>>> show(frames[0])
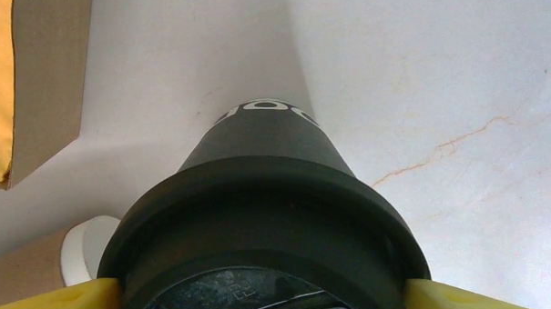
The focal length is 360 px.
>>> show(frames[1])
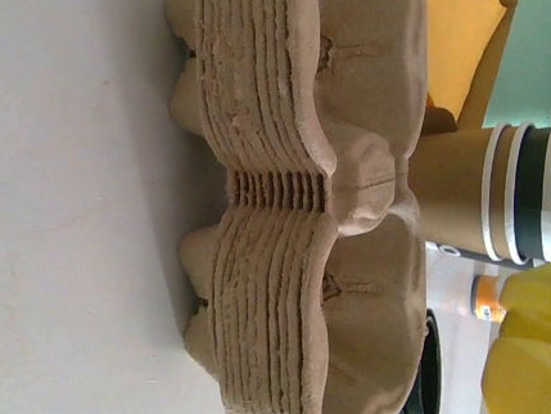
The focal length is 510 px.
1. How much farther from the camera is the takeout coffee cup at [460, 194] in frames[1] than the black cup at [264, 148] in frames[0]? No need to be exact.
20 cm
